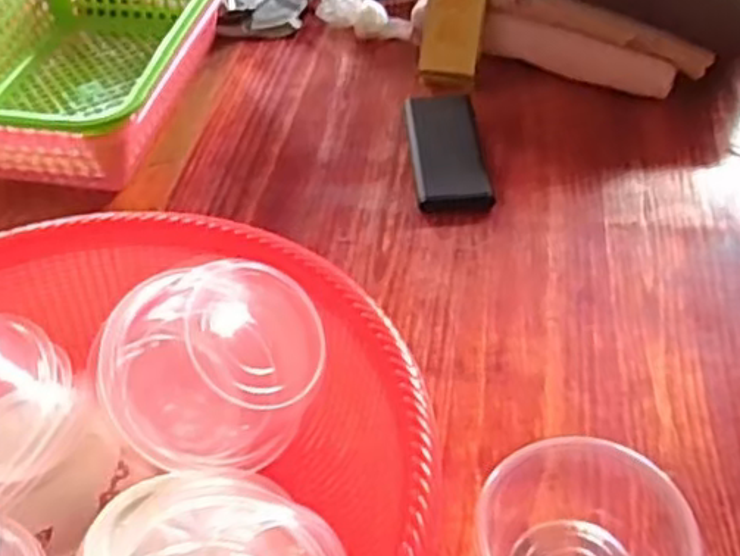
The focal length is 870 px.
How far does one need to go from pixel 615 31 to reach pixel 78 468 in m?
0.579

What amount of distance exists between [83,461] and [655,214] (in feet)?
1.536

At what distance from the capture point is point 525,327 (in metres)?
0.626

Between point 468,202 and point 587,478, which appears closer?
point 587,478

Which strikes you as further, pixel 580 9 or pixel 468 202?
pixel 580 9

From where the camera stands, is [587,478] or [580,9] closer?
[587,478]

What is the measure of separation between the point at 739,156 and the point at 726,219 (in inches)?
3.67

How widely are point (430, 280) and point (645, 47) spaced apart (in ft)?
1.018

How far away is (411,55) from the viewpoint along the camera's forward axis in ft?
2.848

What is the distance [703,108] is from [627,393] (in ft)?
1.118

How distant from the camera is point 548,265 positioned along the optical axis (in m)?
0.666

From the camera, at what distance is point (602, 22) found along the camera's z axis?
30.51 inches

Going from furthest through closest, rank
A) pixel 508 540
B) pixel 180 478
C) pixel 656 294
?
1. pixel 656 294
2. pixel 508 540
3. pixel 180 478

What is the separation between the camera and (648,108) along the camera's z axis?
0.795 m

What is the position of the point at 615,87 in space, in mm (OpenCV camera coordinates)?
(230, -178, 796)

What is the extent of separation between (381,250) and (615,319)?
7.31 inches

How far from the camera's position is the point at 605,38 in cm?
78.1

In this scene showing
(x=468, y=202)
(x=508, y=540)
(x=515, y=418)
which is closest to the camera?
(x=508, y=540)

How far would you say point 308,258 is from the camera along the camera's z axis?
0.516 meters

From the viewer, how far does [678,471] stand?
0.543 m

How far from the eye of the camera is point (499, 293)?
0.649 m

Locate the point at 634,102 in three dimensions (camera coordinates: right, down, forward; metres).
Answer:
(0.250, -0.166, 0.803)

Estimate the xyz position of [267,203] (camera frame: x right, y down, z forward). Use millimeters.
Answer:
(-85, -62, 724)
